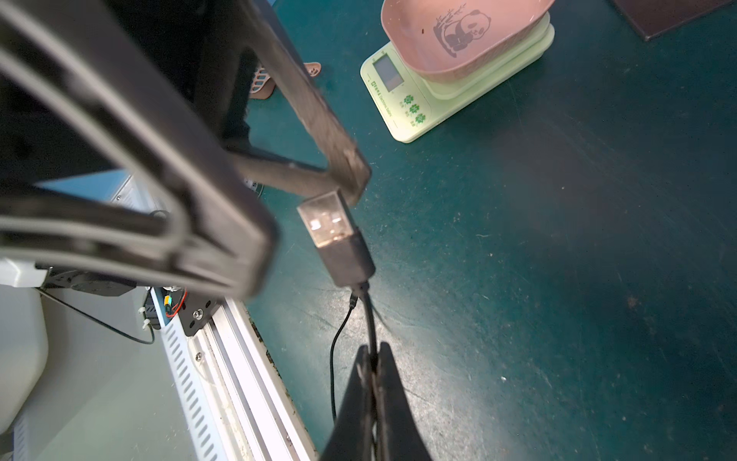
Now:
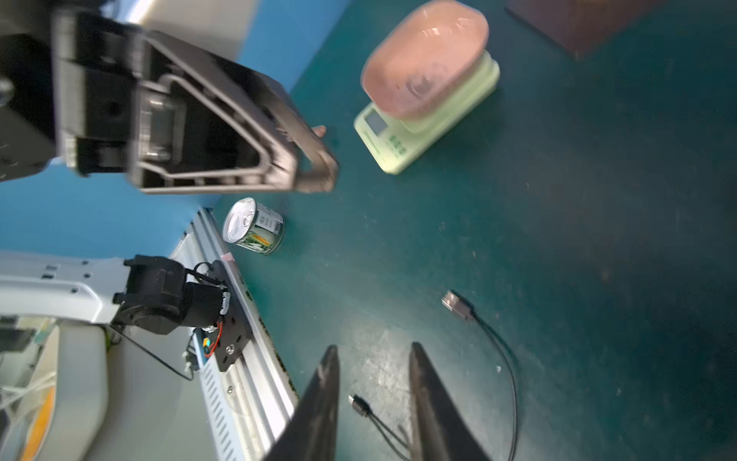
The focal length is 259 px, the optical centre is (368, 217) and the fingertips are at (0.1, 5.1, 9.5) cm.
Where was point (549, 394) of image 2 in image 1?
[553, 410]
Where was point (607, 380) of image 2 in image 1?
[614, 405]
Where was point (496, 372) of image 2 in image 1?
[501, 382]
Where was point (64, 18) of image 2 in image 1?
out of view
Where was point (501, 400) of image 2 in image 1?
[502, 408]
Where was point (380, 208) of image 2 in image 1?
[385, 182]
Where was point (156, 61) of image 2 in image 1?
out of view
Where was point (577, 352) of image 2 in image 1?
[588, 373]
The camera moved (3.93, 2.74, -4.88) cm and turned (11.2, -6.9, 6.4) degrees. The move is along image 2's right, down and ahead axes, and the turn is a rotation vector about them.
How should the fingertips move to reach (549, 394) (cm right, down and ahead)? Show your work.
Same point in image 1: (553, 410)
Lens distortion: small
Corrected for the turn = (553, 410) rotated by (-11.2, 6.9, -6.4) degrees = (683, 503)
Disparity in x = 683 - 549 = 134 px
Pixels from centre = 683 - 368 = 315 px
Depth = (focal length × move right - pixels from centre × move ahead) / disparity = (259 × 3.93 - 315 × (-4.88)) / 134 = (1017.87 - (-1537.2)) / 134 = 2555.07 / 134 = 19.1 cm
Right of the camera ≈ 13.4 cm
Down from the camera ≈ 12.2 cm
From the fingertips = (right, down, depth) - fingertips = (13.4, 12.2, 19.1) - (0.1, 5.1, 9.5) = (13.3, 7.1, 9.6) cm
Between the fingers? no
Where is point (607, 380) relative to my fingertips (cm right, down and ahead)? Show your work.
Same point in image 1: (614, 405)
Lens distortion: small
Corrected for the turn = (614, 405) rotated by (-11.2, 6.9, -6.4) degrees = (774, 495)
Disparity in x = 774 - 607 = 167 px
Pixels from centre = 774 - 368 = 406 px
Depth = (focal length × move right - pixels from centre × move ahead) / disparity = (259 × 3.93 - 406 × (-4.88)) / 167 = (1017.87 - (-1981.28)) / 167 = 2999.15 / 167 = 18.0 cm
Right of the camera ≈ 16.7 cm
Down from the camera ≈ 10.6 cm
From the fingertips = (right, down, depth) - fingertips = (16.7, 10.6, 18.0) - (0.1, 5.1, 9.5) = (16.6, 5.5, 8.5) cm
Between the fingers? no
